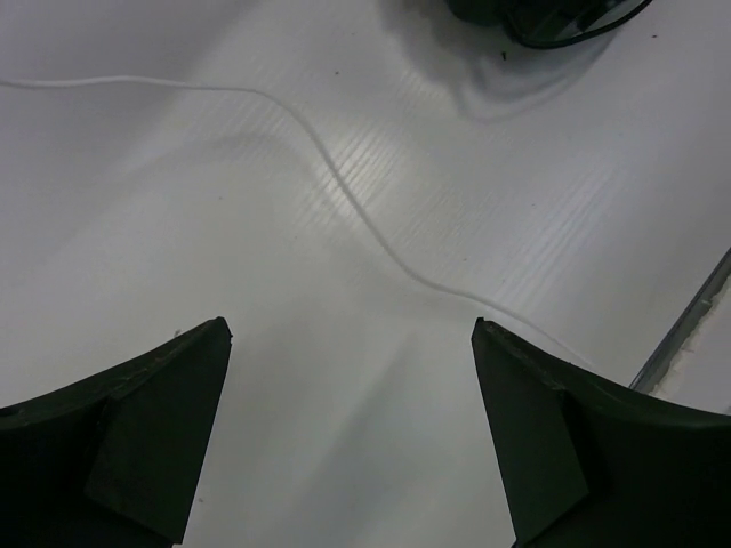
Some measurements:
To reach the metal rail near [685, 331], the hand has to go right.
The approach-axis offset between the TCP and the metal rail near [685, 331] is 6.7 centimeters.
